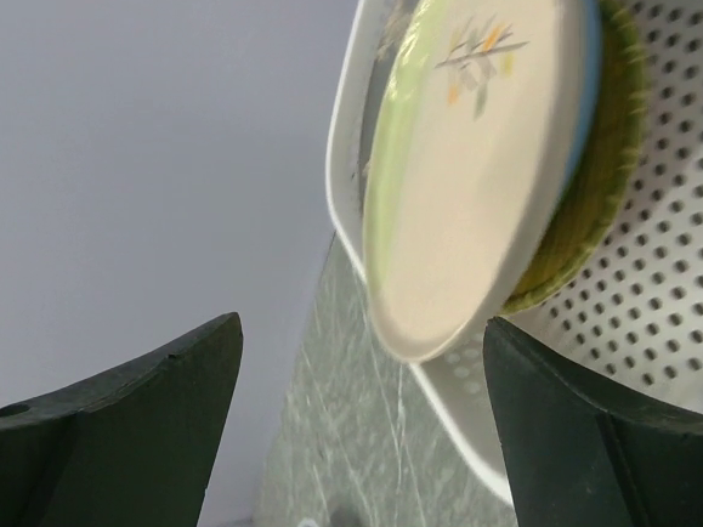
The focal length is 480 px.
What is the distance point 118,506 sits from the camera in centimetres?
8.2

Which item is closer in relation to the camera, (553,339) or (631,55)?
(631,55)

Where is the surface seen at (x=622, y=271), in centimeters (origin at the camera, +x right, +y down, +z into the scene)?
(14.0, 0.4, 23.8)

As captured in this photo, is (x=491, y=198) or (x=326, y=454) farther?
(x=326, y=454)

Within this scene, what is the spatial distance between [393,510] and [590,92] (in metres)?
0.413

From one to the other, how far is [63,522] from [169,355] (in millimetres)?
42

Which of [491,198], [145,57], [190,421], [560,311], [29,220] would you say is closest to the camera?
[190,421]

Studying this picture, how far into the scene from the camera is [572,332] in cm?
26.3

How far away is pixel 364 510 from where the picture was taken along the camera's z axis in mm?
514

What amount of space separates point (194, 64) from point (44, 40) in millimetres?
127

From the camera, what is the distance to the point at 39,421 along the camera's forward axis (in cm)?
6.9

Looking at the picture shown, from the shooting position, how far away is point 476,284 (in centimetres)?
17.8

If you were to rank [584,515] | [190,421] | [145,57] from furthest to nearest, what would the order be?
[145,57] > [190,421] > [584,515]

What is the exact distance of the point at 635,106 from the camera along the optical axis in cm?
18.8

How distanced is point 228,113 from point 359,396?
1.139 ft

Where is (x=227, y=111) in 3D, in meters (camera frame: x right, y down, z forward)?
(-0.134, -0.166, 0.527)

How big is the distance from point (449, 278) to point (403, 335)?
0.059 meters

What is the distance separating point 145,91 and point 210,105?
2.52 inches

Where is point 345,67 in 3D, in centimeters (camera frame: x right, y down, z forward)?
(-0.5, -15.8, 38.7)

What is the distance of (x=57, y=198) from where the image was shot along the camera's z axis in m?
0.530

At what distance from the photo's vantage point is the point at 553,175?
15.0 cm

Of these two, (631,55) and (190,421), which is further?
(631,55)

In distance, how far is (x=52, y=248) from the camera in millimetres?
563
